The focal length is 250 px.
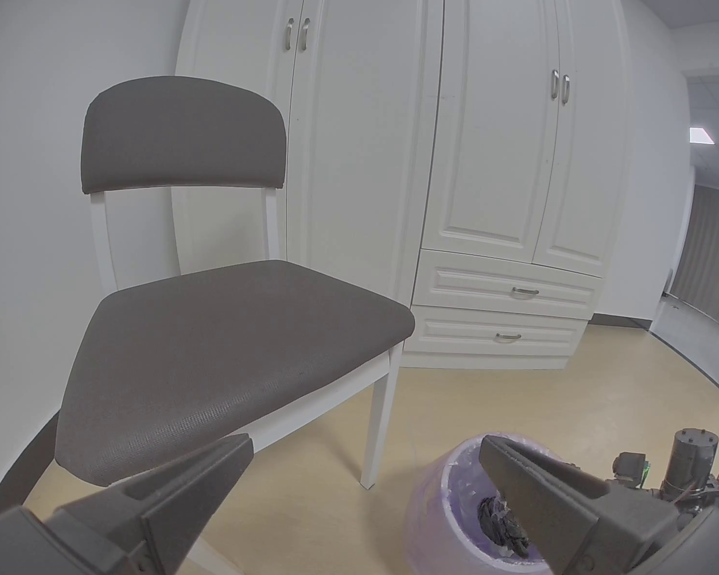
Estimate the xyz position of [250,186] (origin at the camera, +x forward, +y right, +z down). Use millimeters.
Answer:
(491, -227, -215)

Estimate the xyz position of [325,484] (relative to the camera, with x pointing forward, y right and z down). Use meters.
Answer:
(0.458, -0.080, 0.438)

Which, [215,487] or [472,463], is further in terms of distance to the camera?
[472,463]

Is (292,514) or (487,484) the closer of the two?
(487,484)

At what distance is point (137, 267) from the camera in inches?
30.08

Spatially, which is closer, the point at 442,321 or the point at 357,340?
the point at 357,340

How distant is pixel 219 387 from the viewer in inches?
6.42

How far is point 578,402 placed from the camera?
706mm

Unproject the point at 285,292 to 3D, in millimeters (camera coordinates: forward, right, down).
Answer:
(351, -105, 6)

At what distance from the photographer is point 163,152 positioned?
33.1cm

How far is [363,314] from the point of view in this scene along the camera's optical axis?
303 mm

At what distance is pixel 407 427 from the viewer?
636mm

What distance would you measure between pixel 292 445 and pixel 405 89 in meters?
0.99

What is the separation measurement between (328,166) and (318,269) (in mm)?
303

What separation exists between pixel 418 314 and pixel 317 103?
2.315 ft

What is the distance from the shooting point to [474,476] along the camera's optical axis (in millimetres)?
337

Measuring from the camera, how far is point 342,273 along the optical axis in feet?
2.56

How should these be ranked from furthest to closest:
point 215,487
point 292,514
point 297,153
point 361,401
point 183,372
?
point 361,401, point 297,153, point 292,514, point 183,372, point 215,487

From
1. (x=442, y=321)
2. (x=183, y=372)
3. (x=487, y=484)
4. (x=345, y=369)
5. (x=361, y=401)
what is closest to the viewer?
(x=183, y=372)

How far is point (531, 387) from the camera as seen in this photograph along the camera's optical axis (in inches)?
31.63

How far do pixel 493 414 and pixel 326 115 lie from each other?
1.02 meters

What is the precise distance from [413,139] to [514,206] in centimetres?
36.9

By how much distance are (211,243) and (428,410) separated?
0.86 metres
